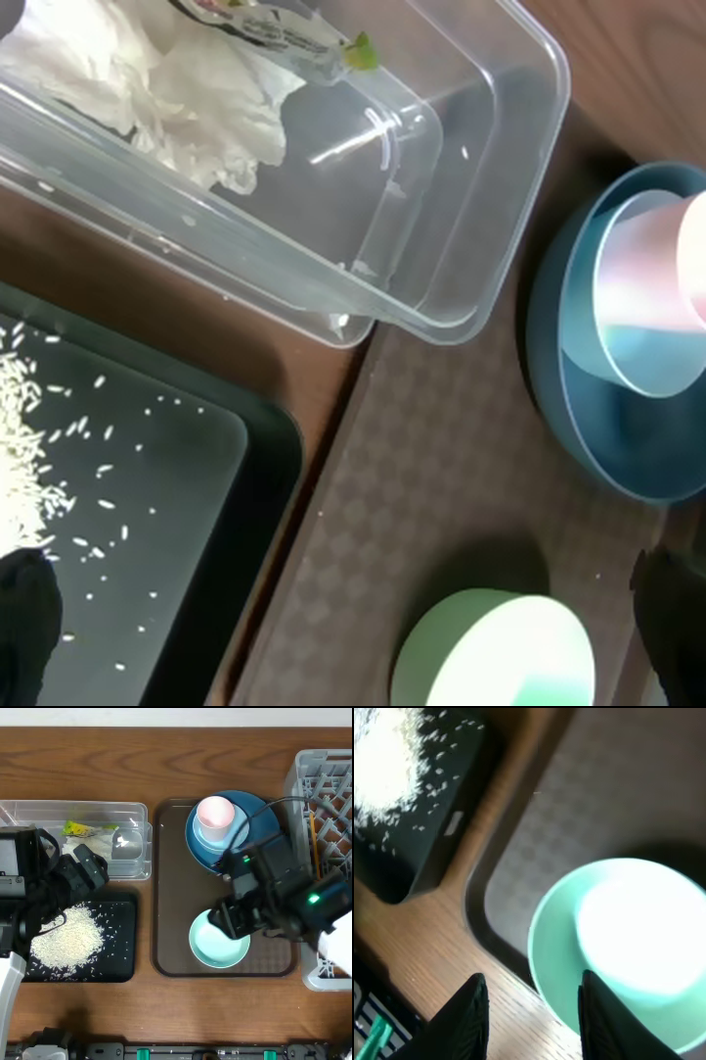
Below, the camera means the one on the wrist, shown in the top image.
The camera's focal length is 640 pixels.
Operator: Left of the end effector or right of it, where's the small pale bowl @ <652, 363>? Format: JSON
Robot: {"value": "right"}
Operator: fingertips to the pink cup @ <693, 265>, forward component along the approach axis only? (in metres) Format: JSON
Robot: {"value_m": 0.238}
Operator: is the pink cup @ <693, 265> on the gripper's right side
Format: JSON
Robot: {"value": true}
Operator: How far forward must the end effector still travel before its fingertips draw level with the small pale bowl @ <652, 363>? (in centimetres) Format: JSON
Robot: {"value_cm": 25.9}
